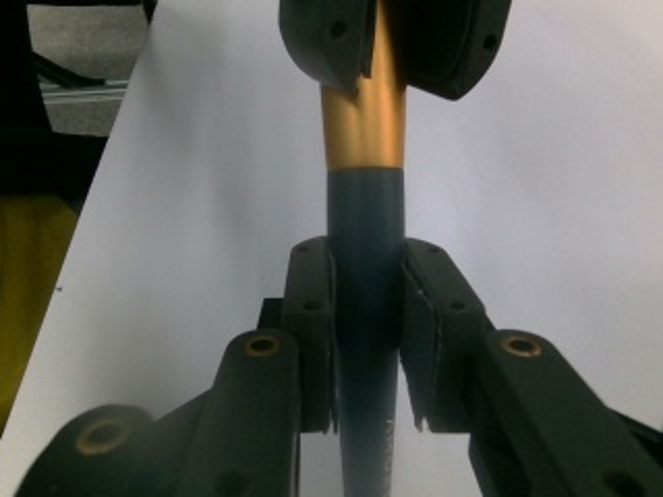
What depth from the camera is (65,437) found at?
0.06m

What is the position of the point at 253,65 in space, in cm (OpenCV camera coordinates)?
(-4.7, -11.1, 27.0)

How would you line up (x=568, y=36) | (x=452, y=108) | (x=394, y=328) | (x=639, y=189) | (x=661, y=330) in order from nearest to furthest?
(x=394, y=328)
(x=661, y=330)
(x=639, y=189)
(x=452, y=108)
(x=568, y=36)

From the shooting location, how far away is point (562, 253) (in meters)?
0.20

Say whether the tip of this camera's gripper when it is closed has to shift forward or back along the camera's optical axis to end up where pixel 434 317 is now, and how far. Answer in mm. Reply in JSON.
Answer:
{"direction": "back", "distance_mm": 36}

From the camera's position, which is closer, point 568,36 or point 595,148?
point 595,148

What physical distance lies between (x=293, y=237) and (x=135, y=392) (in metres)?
0.09

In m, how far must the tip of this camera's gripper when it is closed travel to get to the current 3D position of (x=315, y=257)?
0.02

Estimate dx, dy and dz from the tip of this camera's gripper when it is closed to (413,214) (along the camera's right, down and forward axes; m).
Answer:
(0.030, -0.024, 0.094)

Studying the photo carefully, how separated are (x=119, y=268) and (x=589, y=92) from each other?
10.48 inches

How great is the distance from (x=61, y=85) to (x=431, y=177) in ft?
4.46

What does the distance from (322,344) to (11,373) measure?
249mm

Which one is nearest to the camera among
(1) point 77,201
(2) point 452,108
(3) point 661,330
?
(3) point 661,330

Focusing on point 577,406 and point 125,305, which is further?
point 125,305

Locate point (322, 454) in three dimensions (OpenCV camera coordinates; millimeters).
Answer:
(-3, 66, 143)

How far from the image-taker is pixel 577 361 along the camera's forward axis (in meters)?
0.17

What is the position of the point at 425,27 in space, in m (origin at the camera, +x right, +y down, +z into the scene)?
(0.019, -0.045, 0.091)

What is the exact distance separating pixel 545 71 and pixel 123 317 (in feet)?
0.87

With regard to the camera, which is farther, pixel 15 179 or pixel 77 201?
pixel 77 201

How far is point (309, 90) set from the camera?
256 mm

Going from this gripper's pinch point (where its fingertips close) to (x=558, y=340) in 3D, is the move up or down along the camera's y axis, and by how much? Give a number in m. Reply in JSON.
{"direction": "down", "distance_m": 0.027}

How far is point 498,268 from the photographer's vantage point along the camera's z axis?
0.19 m

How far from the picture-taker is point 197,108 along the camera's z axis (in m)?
0.25

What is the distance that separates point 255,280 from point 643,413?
14.9cm

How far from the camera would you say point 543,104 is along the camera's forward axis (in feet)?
0.82

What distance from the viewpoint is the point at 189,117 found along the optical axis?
244 millimetres

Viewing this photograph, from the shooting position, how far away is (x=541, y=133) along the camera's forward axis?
0.24m
